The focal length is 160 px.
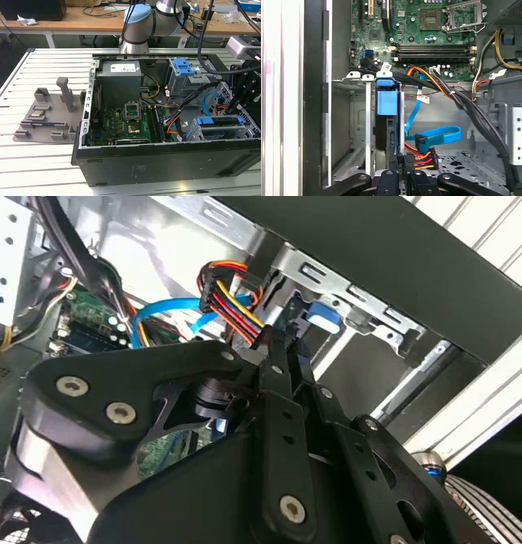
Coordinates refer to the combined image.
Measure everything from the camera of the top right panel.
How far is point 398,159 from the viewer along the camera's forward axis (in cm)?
15.7

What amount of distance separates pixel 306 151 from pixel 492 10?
34.4 cm

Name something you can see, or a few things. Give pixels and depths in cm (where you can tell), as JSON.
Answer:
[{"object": "disk", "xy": [384, 130], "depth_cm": 18.1}, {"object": "blue flat cable", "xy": [436, 136]}, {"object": "orange-red power plug", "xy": [422, 157], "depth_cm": 17.7}]

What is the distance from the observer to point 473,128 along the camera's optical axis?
26.9 centimetres

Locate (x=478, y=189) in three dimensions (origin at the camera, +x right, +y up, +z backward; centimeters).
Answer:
(5.3, -5.4, -9.7)

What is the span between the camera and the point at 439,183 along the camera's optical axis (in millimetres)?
108

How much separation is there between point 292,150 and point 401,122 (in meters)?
0.116

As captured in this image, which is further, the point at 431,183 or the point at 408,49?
the point at 408,49

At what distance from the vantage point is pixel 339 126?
0.258 meters

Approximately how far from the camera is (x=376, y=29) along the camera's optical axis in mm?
319

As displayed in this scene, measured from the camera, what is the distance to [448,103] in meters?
0.332

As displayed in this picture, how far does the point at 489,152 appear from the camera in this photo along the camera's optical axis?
0.891 feet

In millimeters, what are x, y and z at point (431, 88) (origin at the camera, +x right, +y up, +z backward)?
(68, 19, -266)

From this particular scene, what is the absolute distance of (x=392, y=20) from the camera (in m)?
0.306

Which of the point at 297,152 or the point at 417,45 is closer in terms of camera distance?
the point at 297,152

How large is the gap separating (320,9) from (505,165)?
273mm

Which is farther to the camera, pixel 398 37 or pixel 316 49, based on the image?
pixel 398 37

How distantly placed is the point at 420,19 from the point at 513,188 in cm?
29.9
